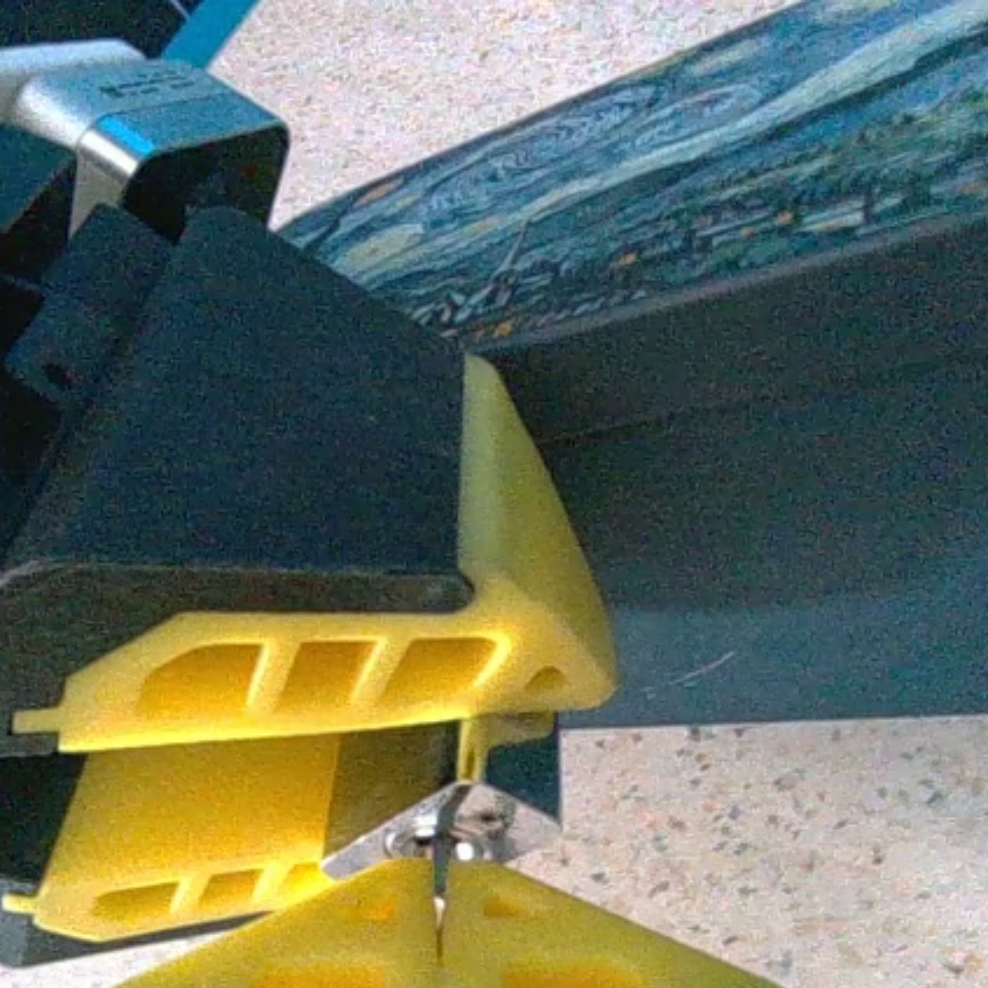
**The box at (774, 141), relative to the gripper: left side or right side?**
Right.

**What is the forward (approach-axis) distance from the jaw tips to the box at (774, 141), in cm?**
5.4 cm.

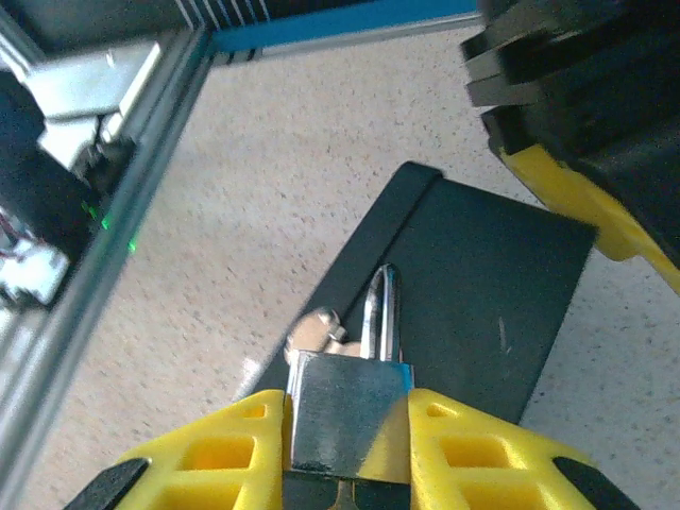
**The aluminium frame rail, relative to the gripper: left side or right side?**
Left.

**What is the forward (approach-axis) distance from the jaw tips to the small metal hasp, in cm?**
3.4 cm.

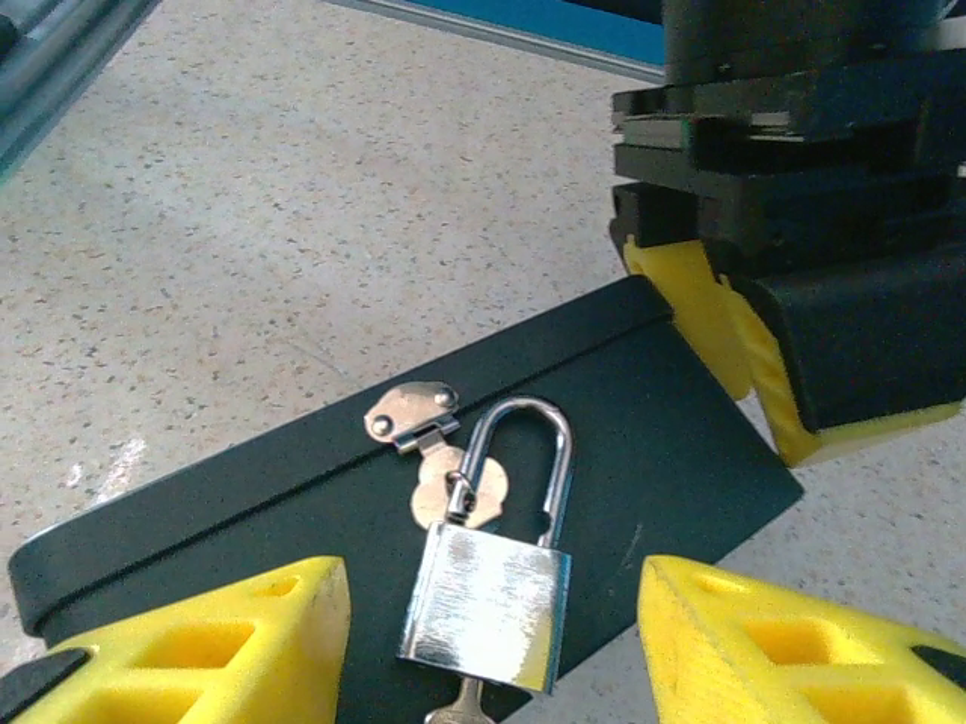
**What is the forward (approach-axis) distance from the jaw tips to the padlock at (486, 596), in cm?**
1.5 cm.

